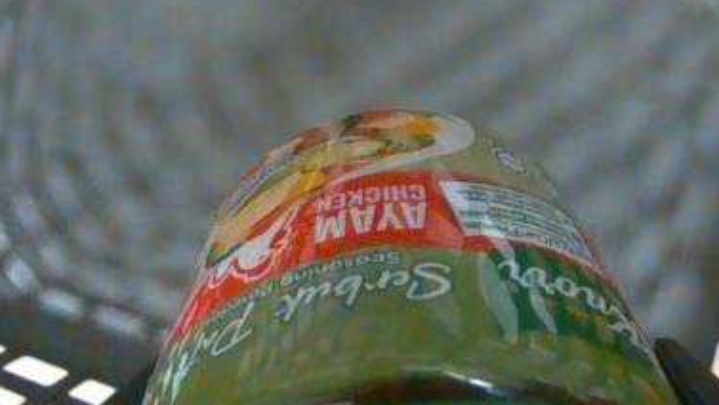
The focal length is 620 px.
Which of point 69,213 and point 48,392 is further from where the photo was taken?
point 69,213

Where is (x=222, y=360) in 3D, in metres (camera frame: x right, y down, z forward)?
(-0.014, 0.016, 0.065)

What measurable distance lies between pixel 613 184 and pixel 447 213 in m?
0.177

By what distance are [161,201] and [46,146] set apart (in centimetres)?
6.8

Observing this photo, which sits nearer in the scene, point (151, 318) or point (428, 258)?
point (428, 258)

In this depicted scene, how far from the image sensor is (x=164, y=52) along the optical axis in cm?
28.6

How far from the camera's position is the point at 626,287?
23.1 centimetres

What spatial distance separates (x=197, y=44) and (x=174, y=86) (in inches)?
0.87

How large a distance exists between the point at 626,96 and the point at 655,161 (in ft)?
0.087

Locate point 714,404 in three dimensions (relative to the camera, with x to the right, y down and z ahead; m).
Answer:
(0.038, 0.021, 0.064)

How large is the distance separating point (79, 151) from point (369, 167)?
262mm

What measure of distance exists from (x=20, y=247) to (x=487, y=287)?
31.7cm

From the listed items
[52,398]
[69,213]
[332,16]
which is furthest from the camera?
[69,213]

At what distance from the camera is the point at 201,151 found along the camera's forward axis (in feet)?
0.937

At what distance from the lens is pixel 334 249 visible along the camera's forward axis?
0.233 ft

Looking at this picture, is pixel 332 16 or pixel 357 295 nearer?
pixel 357 295

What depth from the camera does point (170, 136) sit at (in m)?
0.290

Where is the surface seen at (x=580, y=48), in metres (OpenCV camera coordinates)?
(0.085, -0.059, 0.226)

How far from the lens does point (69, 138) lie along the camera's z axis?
0.308 m

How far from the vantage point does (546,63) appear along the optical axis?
231mm

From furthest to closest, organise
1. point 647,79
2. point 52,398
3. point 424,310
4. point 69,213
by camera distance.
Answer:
point 69,213
point 52,398
point 647,79
point 424,310

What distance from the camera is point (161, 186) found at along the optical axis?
11.59 inches

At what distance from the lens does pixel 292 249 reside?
7.4 cm
